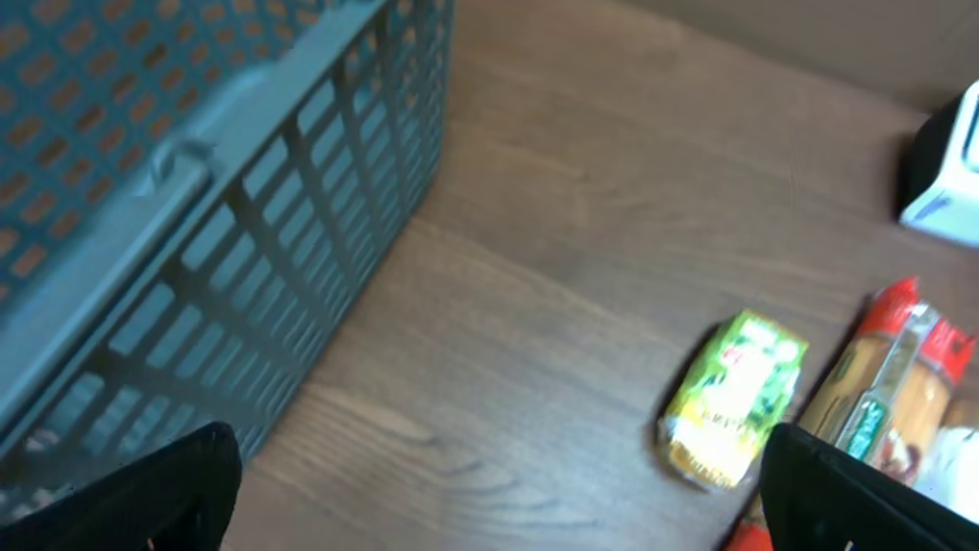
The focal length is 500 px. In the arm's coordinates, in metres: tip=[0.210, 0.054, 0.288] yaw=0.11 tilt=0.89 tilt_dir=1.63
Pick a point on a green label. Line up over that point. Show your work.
Green label: at (875, 414)
Spot straight below the gripper: (466, 489)
Gap right in the picture ~ 0.295 m
Gap up in the picture ~ 0.049 m
Picture right, in the arm's axes = (cos(yaw), sin(yaw)) = (cos(0.11), sin(0.11)) = (0.994, 0.110)
Picture up, in the arm's axes = (-sin(yaw), cos(yaw)) = (-0.110, 0.994)
Move = gap right * picture right + gap up * picture up = 0.295 * (0.994, 0.110) + 0.049 * (-0.110, 0.994) = (0.288, 0.081) m
New position = tip + move = (0.210, 0.054) + (0.288, 0.081) = (0.498, 0.135) m
Distance to move = sqrt(0.288**2 + 0.081**2) = 0.299 m
Lined up before moving (within 0.02 m)? 0.299 >= 0.02, so no
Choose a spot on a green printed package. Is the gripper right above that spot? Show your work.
Green printed package: at (728, 404)
Spot straight below the gripper: (466, 489)
Gap right in the picture ~ 0.193 m
Gap up in the picture ~ 0.057 m
Picture right, in the arm's axes = (cos(yaw), sin(yaw)) = (cos(0.11), sin(0.11)) = (0.994, 0.110)
Picture up, in the arm's axes = (-sin(yaw), cos(yaw)) = (-0.110, 0.994)
Move = gap right * picture right + gap up * picture up = 0.193 * (0.994, 0.110) + 0.057 * (-0.110, 0.994) = (0.186, 0.078) m
New position = tip + move = (0.210, 0.054) + (0.186, 0.078) = (0.396, 0.132) m
Distance to move = sqrt(0.186**2 + 0.078**2) = 0.202 m
Lined up (within 0.02 m)? 0.202 >= 0.02, so no
